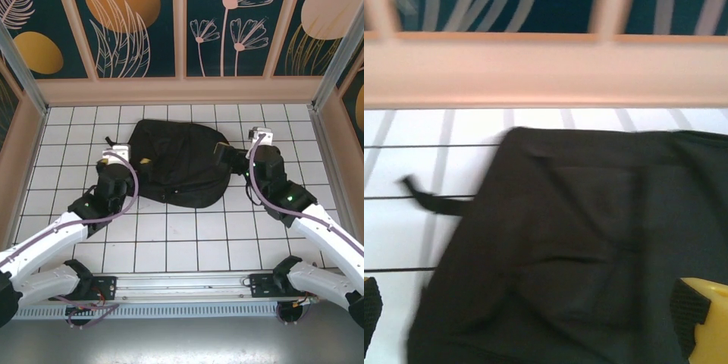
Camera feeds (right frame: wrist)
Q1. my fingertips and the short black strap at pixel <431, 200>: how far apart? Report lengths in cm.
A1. 30 centimetres

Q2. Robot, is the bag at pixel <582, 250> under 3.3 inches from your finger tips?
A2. no

